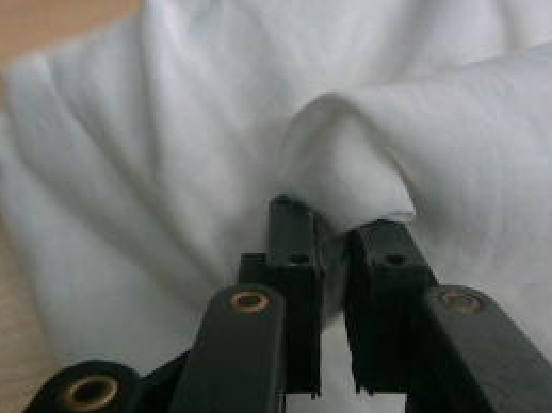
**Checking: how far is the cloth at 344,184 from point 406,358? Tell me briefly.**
1.5 in or so.

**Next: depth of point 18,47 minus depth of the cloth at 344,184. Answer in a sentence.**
Point 18,47 sits 2.2 in further back.

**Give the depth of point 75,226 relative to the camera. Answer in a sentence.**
The camera is 4.5 in from point 75,226.

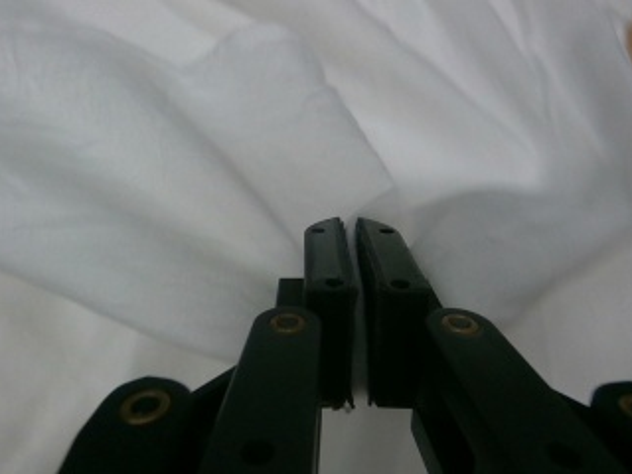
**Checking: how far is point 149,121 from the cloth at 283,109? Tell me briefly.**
2.3 in or so.

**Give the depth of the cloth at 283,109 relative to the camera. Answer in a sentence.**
The camera is 7.4 in from the cloth at 283,109.

